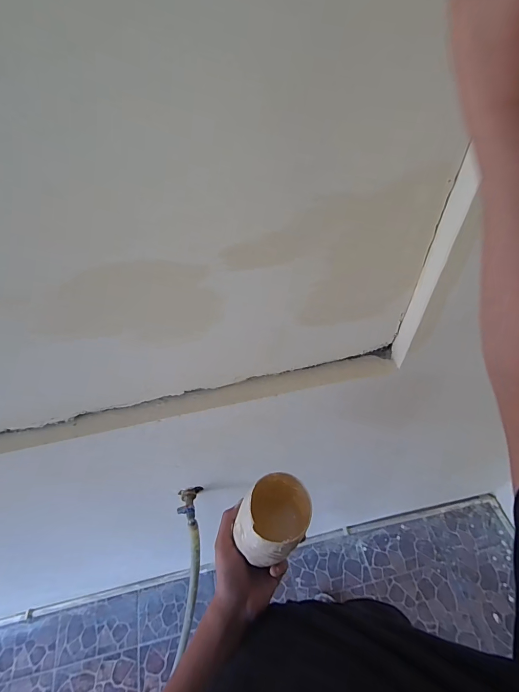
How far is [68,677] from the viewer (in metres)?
1.23

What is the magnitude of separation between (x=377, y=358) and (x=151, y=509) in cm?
137.5

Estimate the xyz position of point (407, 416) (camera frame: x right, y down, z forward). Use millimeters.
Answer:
(610, 293, 1464)

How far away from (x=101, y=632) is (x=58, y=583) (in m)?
0.33

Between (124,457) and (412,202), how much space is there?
5.213ft

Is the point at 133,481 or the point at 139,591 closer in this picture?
the point at 139,591

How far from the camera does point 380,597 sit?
131.0 centimetres

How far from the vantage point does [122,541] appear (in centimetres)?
154.0

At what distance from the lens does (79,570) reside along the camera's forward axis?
150.4cm

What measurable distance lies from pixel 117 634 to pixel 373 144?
1698 mm

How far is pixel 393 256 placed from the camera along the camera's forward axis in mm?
460

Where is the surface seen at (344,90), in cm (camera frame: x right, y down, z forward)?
(8.6, -25.8, 36.5)

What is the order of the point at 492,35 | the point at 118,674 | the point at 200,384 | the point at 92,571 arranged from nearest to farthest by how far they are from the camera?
the point at 492,35 < the point at 200,384 < the point at 118,674 < the point at 92,571

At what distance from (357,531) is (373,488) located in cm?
18.4

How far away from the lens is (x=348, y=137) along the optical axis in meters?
0.38

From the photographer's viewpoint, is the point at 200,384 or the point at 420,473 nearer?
the point at 200,384

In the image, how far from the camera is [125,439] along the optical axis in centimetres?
163.0

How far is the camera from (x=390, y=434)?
148.8 cm

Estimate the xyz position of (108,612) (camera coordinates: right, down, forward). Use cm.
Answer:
(-57.7, 102.1, 134.8)

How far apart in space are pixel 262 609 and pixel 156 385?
342 millimetres

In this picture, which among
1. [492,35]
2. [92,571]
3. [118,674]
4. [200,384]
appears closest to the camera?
[492,35]

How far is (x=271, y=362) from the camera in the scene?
57.5 cm

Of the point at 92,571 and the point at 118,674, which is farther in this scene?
the point at 92,571
